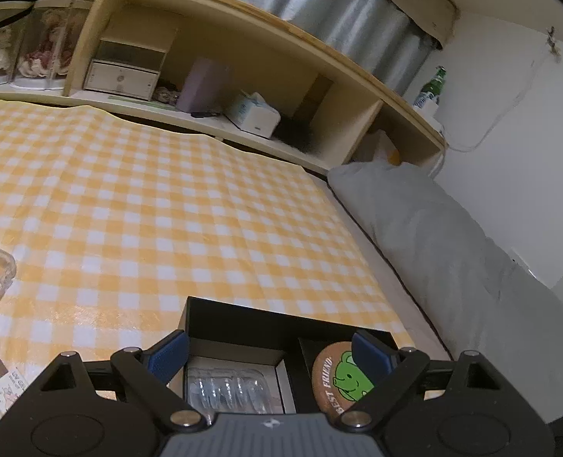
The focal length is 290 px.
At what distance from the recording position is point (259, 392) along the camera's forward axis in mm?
212

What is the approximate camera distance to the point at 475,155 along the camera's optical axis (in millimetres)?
753

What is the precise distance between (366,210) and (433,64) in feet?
2.738

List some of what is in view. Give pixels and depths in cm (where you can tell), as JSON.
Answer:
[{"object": "grey pillow", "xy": [446, 255], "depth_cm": 48.3}, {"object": "clear case", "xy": [229, 391]}, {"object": "black box", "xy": [272, 319], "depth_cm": 21.3}]

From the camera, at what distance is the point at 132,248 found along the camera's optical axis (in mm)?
271

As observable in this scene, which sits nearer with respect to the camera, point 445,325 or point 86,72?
point 445,325

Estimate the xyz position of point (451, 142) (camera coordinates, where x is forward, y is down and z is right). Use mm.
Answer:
(837, -314, 578)

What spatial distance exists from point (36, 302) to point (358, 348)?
0.798ft

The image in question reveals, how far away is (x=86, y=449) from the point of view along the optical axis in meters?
0.035

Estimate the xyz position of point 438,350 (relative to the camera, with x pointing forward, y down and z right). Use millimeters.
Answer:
(404, 197, 269)

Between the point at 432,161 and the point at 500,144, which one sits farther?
the point at 432,161

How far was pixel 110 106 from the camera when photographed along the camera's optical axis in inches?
18.37

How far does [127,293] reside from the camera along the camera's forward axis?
0.751 feet

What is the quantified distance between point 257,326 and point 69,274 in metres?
0.178

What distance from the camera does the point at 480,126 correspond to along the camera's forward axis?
74.3cm

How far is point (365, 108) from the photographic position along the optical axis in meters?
0.712

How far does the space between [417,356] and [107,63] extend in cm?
71.7

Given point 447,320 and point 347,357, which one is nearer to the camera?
point 347,357
